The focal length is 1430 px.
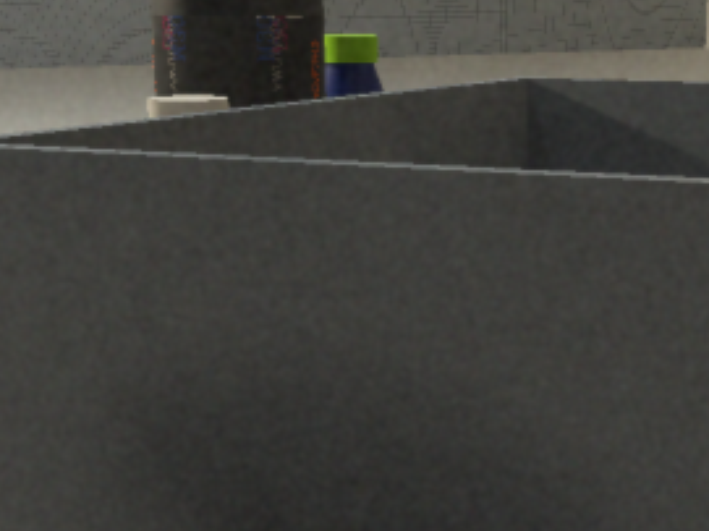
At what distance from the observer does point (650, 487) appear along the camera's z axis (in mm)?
296

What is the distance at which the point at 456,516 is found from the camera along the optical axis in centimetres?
32.0

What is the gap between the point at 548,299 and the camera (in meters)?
0.30

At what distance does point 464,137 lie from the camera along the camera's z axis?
0.65m

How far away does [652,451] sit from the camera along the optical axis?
29.5 cm

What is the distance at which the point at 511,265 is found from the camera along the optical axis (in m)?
0.30

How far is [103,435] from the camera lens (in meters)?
0.36
